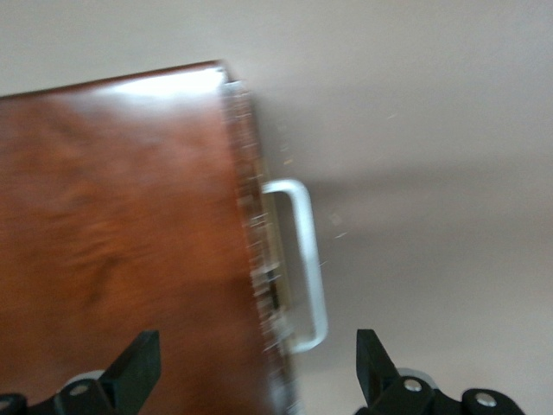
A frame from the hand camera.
Is the camera more than 25 inches away from the point at [441, 137]?
Answer:
nope
Which has the larger depth value, the point at [272, 144] or the point at [352, 379]?
Answer:
the point at [352, 379]
I'd like to know the distance between the point at [90, 374] and the point at [352, 379].
Answer:
around 16.0 inches
Say the depth of the point at [23, 183].
Answer:
around 8.6 inches
Give me the depth of the point at [244, 379].
Answer:
around 10.4 inches
From the camera, how far is the point at [90, 374]?
Answer:
around 9.3 inches
